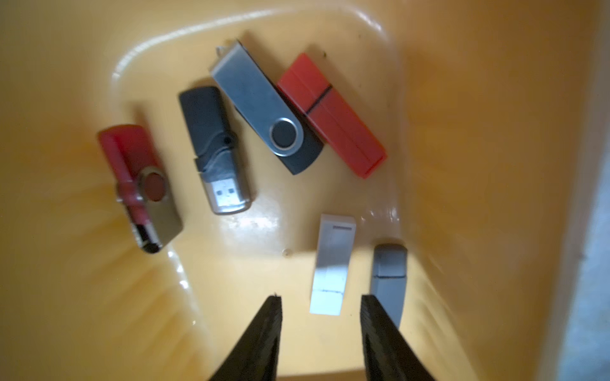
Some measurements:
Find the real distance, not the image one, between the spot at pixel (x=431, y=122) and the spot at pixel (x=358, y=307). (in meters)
Around 0.10 meters.
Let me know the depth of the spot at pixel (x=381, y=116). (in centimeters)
Around 10 centimeters.
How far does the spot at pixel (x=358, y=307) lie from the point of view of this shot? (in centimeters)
Around 13 centimeters.
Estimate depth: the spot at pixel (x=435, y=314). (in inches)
Around 4 inches.
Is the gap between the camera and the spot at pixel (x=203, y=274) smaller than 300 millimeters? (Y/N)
Y.
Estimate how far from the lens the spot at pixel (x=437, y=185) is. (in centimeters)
Around 9 centimeters.
